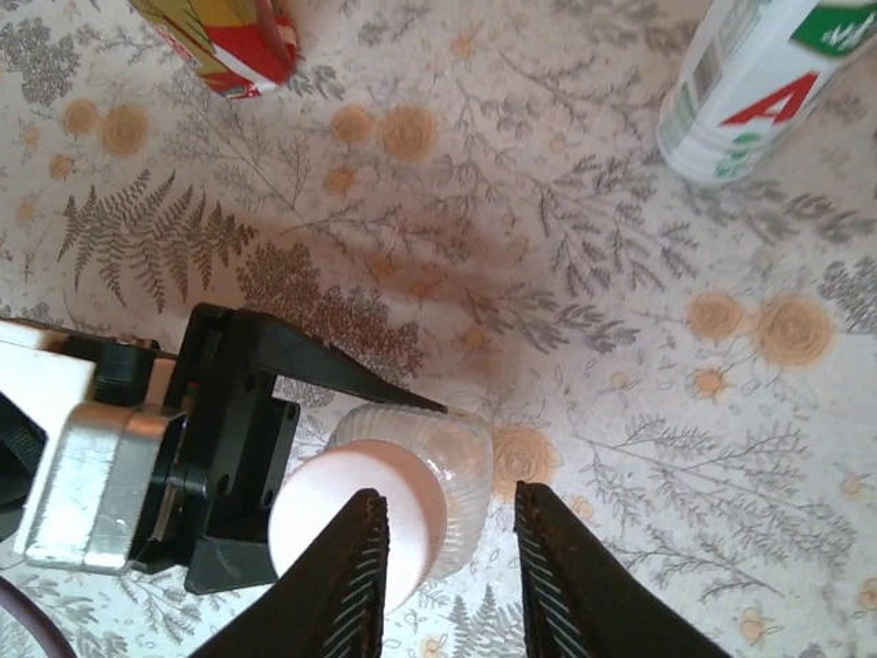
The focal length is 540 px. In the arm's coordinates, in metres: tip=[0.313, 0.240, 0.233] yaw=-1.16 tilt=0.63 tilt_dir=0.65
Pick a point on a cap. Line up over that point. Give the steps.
Cap: at (322, 496)
Spot straight below the gripper: (514, 438)
Error right in the picture: about -0.033 m
Error up in the picture: about -0.001 m
Picture right, in the arm's axes = (cos(yaw), sin(yaw)) = (cos(-1.16), sin(-1.16)) = (0.399, -0.917)
Picture up, in the arm's axes = (-sin(yaw), cos(yaw)) = (0.917, 0.399)
Move = error right * picture right + error up * picture up = -0.033 * (0.399, -0.917) + (-0.001) * (0.917, 0.399) = (-0.014, 0.030) m
Target = tip + move = (0.313, 0.240) + (-0.014, 0.030) = (0.299, 0.270) m
Length of the move = sqrt((-0.014)^2 + 0.030^2) = 0.033 m
Lined up already (within 0.02 m)? 0.033 >= 0.02, so no
